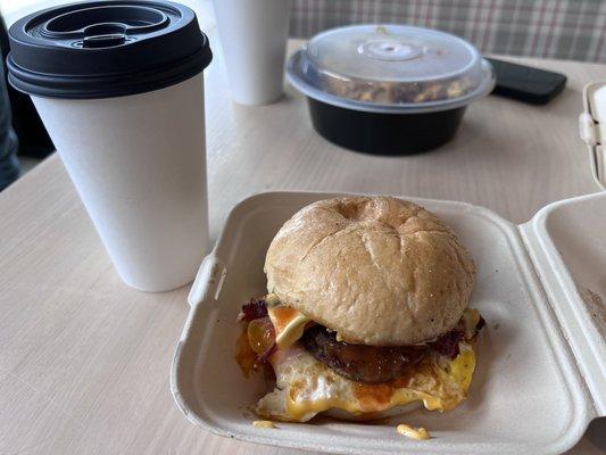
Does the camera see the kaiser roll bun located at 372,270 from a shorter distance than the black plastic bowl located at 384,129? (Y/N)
Y

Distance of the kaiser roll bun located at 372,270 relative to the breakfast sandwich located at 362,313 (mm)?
24

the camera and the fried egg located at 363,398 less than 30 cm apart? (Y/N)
N

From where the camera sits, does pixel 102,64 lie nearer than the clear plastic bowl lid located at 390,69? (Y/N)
Y

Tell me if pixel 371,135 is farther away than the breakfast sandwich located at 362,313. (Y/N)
Y

